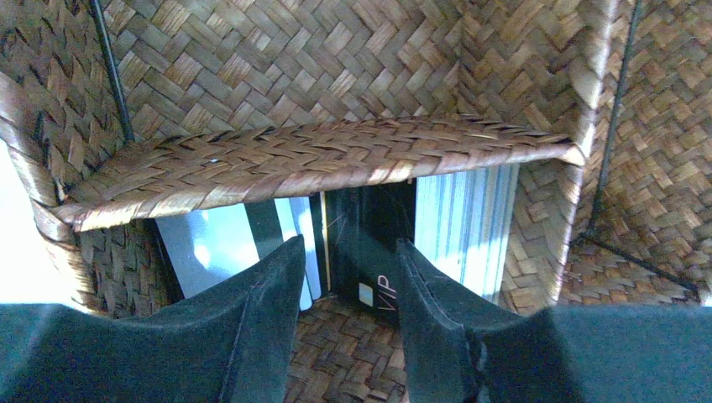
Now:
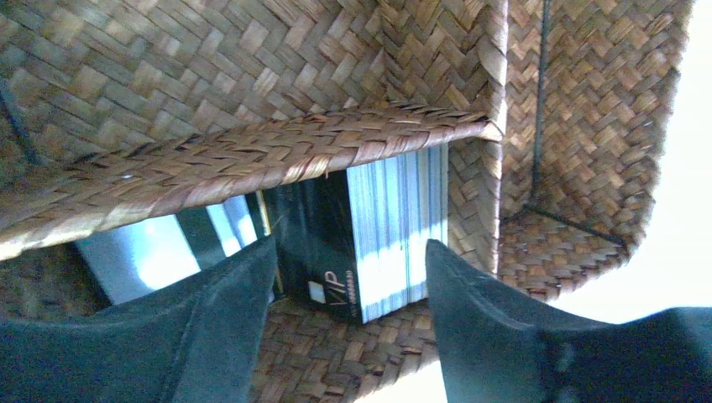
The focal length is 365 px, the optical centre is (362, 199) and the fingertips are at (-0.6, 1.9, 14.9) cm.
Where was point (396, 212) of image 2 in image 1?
[459, 225]
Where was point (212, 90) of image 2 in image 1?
[293, 86]
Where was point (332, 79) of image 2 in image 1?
[406, 86]
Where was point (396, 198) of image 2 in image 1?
[461, 211]
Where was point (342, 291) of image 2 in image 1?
[392, 297]
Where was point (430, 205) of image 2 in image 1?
[493, 222]
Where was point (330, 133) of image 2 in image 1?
[406, 139]
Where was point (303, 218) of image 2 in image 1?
[358, 220]
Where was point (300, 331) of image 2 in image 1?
[344, 330]
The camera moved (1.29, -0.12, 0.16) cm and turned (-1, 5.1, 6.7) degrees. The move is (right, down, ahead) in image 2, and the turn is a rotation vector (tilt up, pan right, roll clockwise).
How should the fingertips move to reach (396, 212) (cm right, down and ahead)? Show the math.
Match in image 1: (459, 225)
Lens distortion: small
Corrected for the turn = (459, 225) rotated by (1, -5.1, -6.7) degrees = (427, 209)
Disparity in x = 427 - 396 = 31 px
Pixels from centre = 427 - 362 = 65 px
Depth = (focal length * move right - pixels from centre * move ahead) / disparity = (365 * 1.29 - 65 * 0.16) / 31 = (470.85 - 10.4) / 31 = 460.45 / 31 = 14.9 cm
Right of the camera = (x - centre x) * depth / focal length = (396 - 362) * 14.9 / 365 = 1.4 cm
Down from the camera = (y - centre y) * depth / focal length = (212 - 199) * 14.9 / 365 = 0.5 cm
Offset = (right, down, depth) - fingertips = (1.4, 0.5, 14.9) - (-0.6, 1.9, 14.9) = (2.0, -1.4, 0.0) cm
Is that point where the fingertips would close? maybe
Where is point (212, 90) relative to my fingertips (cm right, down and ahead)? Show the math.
Match in image 1: (293, 86)
Lens distortion: small
Corrected for the turn = (293, 86) rotated by (1, -5.1, -6.7) degrees = (245, 87)
Disparity in x = 245 - 212 = 33 px
Pixels from centre = 245 - 362 = -117 px
Depth = (focal length * move right - pixels from centre * move ahead) / disparity = (365 * 1.29 - (-117) * 0.16) / 33 = (470.85 - (-18.72)) / 33 = 489.57 / 33 = 14.8 cm
Right of the camera = (x - centre x) * depth / focal length = (212 - 362) * 14.8 / 365 = -6.1 cm
Down from the camera = (y - centre y) * depth / focal length = (90 - 199) * 14.8 / 365 = -4.4 cm
Offset = (right, down, depth) - fingertips = (-6.1, -4.4, 14.8) - (-0.6, 1.9, 14.9) = (-5.5, -6.3, -0.1) cm
Is that point where the fingertips would close? no
